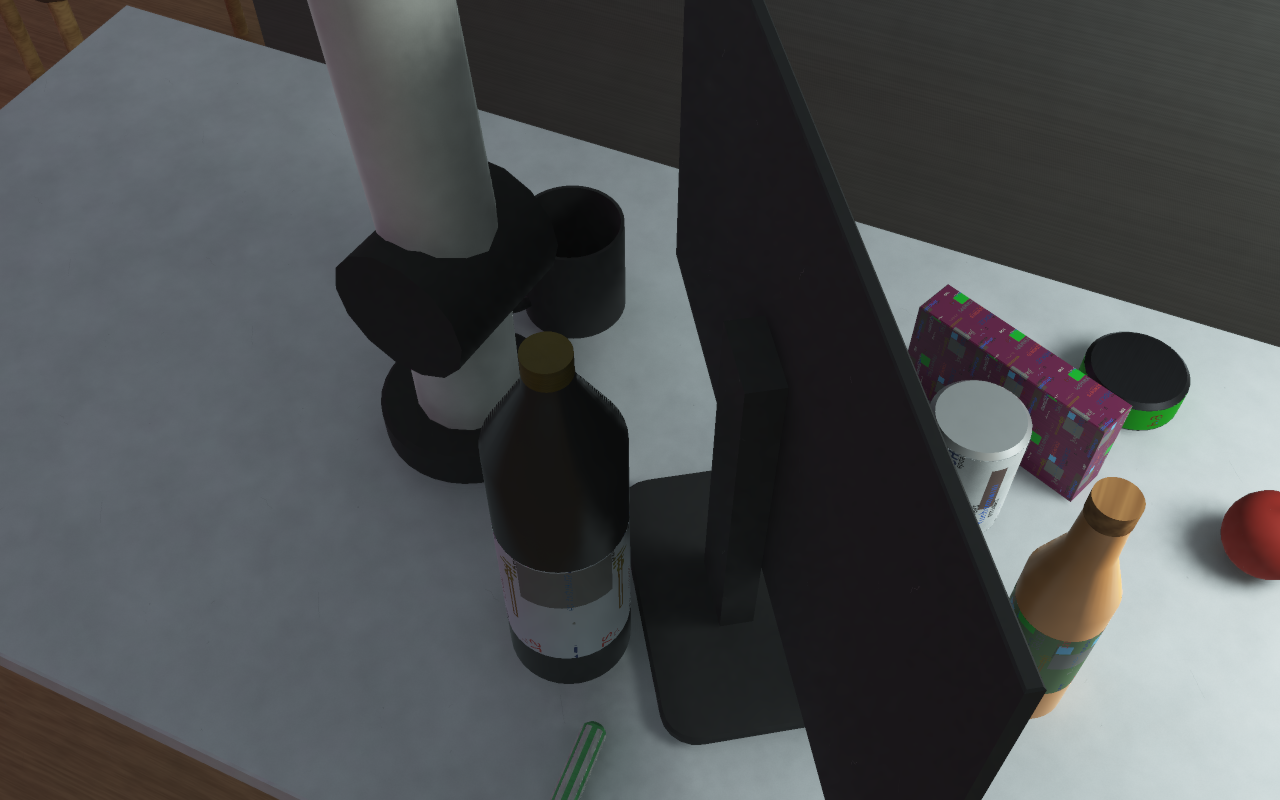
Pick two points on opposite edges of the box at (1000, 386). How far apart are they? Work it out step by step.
Physical size ≈ 17.6 cm
Edges: (914, 329), (1105, 456)
Size in pixels = √((1105 − 914)² + (456 − 329)²) = 229 px
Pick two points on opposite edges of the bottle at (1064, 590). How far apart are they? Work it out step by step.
Physical size ≈ 5.8 cm
Edges: (1025, 566), (1110, 618)
Size in pixels = √((1110 − 1025)² + (618 − 566)²) = 100 px
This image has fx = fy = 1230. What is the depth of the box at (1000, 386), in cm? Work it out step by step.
Distance from the camera = focal length × physical size / size in pixels = 1230 × 17.6 / 229 = 94.5 cm
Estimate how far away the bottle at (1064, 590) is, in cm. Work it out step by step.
Distance from the camera = focal length × physical size / size in pixels = 1230 × 5.8 / 100 = 71.3 cm
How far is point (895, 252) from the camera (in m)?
1.144
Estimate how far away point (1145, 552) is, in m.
0.943
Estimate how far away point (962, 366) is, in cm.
97.8
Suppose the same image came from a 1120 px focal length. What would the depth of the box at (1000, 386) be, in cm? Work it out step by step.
Distance from the camera = focal length × physical size / size in pixels = 1120 × 17.6 / 229 = 86.1 cm
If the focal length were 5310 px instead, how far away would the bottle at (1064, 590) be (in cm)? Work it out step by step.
Distance from the camera = focal length × physical size / size in pixels = 5310 × 5.8 / 100 = 308.0 cm
